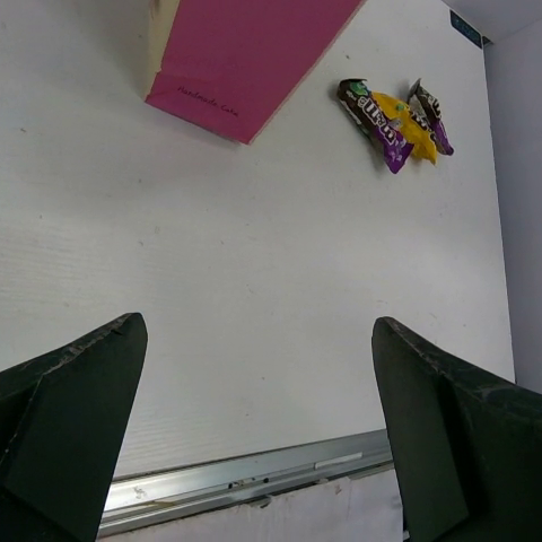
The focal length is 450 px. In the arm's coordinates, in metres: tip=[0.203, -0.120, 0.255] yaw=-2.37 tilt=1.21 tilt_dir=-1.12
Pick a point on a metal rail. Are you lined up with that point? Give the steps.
Metal rail: at (247, 480)
Where the gripper would land if it went straight down: (64, 349)
Error right in the image: about 0.175 m
Error up in the image: about -0.117 m
Image right, in the arm's axes = (cos(yaw), sin(yaw)) = (cos(-2.37), sin(-2.37)) = (-0.717, -0.697)
Image up, in the arm's axes = (-sin(yaw), cos(yaw)) = (0.697, -0.717)
Move = error right * image right + error up * image up = 0.175 * (-0.717, -0.697) + (-0.117) * (0.697, -0.717) = (-0.207, -0.038) m
New position = tip + move = (0.203, -0.120) + (-0.207, -0.038) = (-0.004, -0.158) m
Distance to move = sqrt((-0.207)^2 + (-0.038)^2) = 0.210 m
Lined up (within 0.02 m)? 0.210 >= 0.02, so no
